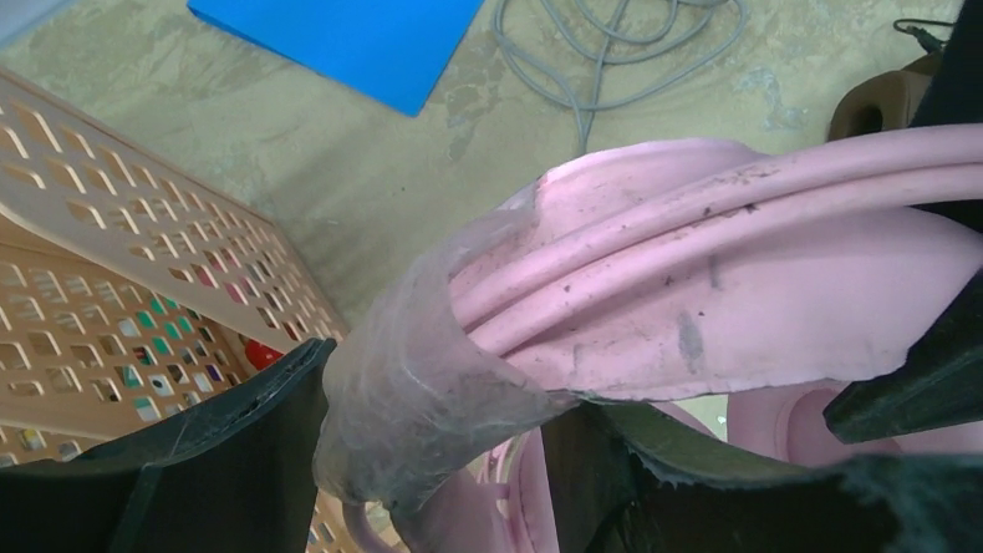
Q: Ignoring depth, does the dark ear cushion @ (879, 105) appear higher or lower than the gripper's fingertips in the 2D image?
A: higher
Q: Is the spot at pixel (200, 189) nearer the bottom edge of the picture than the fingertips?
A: no
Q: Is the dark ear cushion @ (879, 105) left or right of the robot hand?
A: right
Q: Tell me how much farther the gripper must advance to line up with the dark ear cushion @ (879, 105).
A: 0.224m
